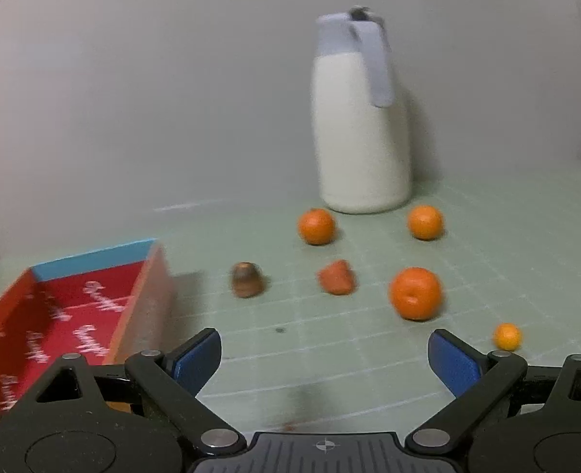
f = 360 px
Question: Along the viewing direction, how far away is the tabletop at (x=544, y=222) in centimeters? Format: JSON
Answer: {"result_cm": 36.4}

Question: Tell me how much more distant the red box at (x=64, y=324) is than the large orange at (x=416, y=293). Report lengths in centimeters. Format: JSON
Answer: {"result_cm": 7.1}

Question: Which is at less depth: point (x=229, y=290) or point (x=241, y=451)? Format: JSON
Answer: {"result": "point (x=241, y=451)"}

Question: Distance of point (x=403, y=221) from the lens in centimeters? Format: JSON
Answer: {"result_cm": 42.8}

Question: Need depth of point (x=345, y=304) from the camera. Report lengths in centimeters. Format: JSON
Answer: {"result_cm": 29.1}

Question: Could you check which is nearer to the camera, point (x=112, y=72) or point (x=535, y=347)? Format: JSON
Answer: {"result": "point (x=535, y=347)"}

Question: Camera-to-point (x=375, y=214) range in centimeters? Format: JSON
Answer: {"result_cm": 46.0}

